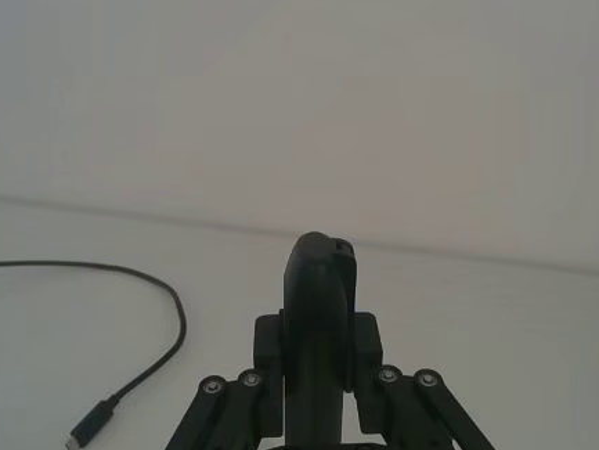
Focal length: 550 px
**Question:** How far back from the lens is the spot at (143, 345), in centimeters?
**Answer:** Close to 37.4 centimeters.

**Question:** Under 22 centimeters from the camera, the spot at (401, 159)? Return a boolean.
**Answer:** false

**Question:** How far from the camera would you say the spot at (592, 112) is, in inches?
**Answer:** I'd say 19.0 inches.

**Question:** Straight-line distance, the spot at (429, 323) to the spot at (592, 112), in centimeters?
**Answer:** Around 24.6 centimeters, point to point.

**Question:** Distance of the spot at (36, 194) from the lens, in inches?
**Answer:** It's about 25.4 inches away.

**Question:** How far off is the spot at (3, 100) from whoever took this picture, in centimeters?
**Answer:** Around 59.5 centimeters.

